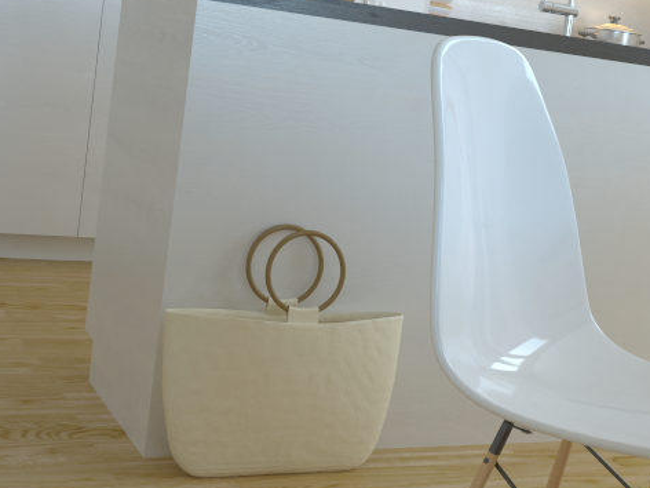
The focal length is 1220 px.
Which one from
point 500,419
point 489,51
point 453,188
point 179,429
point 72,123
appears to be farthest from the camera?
point 72,123

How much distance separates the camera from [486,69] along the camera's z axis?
1634 mm

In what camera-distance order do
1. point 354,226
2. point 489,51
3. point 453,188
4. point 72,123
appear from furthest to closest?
point 72,123 > point 354,226 > point 489,51 > point 453,188

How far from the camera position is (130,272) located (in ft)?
8.78

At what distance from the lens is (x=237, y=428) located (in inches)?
94.7

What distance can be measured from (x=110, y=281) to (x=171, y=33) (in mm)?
627

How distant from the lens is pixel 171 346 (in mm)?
2360

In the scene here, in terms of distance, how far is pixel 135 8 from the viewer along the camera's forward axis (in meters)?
2.77

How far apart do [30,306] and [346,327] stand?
144cm

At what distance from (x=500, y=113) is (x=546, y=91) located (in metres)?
1.06

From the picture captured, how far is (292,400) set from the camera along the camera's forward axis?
95.6 inches

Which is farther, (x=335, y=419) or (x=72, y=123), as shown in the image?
(x=72, y=123)

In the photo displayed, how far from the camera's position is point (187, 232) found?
2434mm

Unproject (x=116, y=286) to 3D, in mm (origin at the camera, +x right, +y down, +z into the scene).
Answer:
(-457, 91, 2775)

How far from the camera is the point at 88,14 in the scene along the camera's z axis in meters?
4.06

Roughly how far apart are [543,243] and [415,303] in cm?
96

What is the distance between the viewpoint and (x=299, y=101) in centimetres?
247

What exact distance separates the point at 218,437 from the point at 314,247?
0.43 m

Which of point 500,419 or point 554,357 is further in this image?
point 500,419

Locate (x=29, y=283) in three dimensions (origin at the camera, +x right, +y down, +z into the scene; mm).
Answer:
(-901, 117, 3885)

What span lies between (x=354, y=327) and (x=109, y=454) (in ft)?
1.78

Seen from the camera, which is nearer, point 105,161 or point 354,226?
point 354,226

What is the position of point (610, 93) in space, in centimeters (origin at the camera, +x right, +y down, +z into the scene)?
(66, -35, 275)
